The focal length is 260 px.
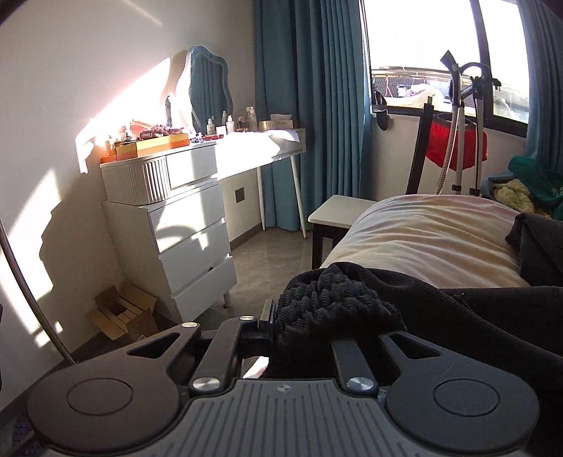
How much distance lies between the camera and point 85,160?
33.42 inches

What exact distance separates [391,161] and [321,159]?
0.494m

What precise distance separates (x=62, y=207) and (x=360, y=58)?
1.816 meters

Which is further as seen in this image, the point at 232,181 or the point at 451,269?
the point at 232,181

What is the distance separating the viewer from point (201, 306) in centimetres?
109.6

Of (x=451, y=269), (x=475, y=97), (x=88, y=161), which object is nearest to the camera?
(x=451, y=269)

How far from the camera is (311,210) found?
1.919 m

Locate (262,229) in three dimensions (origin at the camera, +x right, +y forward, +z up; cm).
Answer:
(-18.3, 216.3, 11.9)

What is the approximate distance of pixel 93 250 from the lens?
96.7 cm

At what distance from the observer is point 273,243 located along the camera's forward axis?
6.421 ft

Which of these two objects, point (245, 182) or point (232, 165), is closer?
point (232, 165)

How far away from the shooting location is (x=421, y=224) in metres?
0.416

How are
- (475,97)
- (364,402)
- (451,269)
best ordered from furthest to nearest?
(475,97), (451,269), (364,402)

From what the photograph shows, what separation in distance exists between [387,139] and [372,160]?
186 mm

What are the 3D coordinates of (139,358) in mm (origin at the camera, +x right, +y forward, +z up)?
(-44, 64, -35)

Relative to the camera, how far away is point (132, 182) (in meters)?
0.781

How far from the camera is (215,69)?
1288 mm

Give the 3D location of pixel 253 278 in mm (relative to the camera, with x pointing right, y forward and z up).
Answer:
(-188, 1565, -213)

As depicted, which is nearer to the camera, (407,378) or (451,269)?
(407,378)

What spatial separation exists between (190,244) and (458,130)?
130.7 centimetres

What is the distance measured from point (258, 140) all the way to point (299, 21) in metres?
1.053

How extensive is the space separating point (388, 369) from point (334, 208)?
1.225 meters

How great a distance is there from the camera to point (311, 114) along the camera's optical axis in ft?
5.393
